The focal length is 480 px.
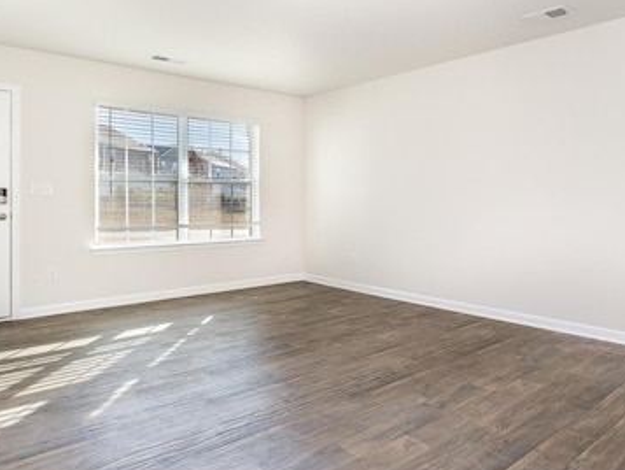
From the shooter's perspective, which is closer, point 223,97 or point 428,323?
point 428,323

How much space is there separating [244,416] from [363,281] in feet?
10.9

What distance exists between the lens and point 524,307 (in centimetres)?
403

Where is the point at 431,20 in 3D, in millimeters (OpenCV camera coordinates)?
(929, -1670, 3506)

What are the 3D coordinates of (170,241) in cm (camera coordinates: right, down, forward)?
(-151, 4, 590)

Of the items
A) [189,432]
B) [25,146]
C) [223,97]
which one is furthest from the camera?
[223,97]

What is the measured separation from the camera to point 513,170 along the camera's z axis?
159 inches

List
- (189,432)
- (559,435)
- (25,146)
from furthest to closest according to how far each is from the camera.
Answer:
(25,146) → (189,432) → (559,435)

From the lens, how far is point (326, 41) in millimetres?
4148

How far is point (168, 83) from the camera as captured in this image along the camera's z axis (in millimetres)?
5703

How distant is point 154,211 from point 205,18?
8.47ft

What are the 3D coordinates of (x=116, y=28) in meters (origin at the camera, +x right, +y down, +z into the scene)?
(-1.54, -1.69, 4.20)

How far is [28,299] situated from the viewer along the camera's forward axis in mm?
5214

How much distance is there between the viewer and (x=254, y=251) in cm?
645

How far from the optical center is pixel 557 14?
10.5 ft

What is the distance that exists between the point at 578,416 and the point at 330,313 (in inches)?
110

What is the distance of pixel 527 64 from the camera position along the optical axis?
3.83 m

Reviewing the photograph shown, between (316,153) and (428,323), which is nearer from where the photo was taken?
(428,323)

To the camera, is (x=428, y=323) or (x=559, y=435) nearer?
(x=559, y=435)

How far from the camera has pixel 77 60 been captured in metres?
5.22

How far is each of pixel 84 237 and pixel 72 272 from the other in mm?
354

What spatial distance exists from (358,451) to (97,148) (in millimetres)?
4367

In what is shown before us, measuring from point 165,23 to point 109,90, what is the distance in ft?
5.51
